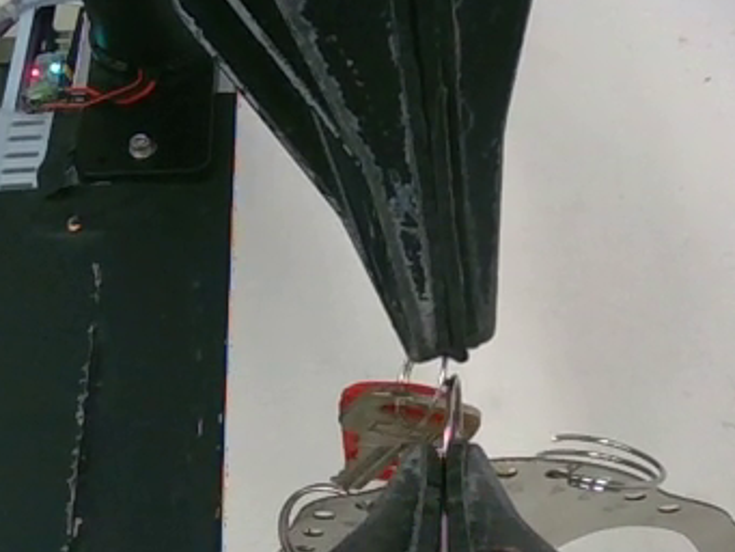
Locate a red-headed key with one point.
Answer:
(393, 406)

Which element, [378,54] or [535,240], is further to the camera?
[535,240]

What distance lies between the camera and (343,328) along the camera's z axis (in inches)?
17.43

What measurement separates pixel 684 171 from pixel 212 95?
261 mm

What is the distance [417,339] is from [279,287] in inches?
12.51

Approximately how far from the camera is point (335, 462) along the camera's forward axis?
1.318ft

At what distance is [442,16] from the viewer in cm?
11.8

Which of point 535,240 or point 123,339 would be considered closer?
point 123,339

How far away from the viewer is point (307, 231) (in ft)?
1.566

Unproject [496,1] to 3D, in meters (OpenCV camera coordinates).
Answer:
(0.016, -0.034, 0.119)

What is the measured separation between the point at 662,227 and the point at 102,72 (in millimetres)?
318

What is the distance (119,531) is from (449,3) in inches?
12.75

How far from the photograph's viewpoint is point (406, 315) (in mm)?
142

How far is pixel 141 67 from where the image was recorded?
53.9 cm

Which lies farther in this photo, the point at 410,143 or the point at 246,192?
the point at 246,192

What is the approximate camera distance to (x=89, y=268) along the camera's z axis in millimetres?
467

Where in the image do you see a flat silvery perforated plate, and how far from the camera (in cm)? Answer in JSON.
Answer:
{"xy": [705, 550], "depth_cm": 36.4}

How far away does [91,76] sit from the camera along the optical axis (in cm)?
54.0

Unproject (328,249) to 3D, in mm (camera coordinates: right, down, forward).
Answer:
(-18, -13, 471)
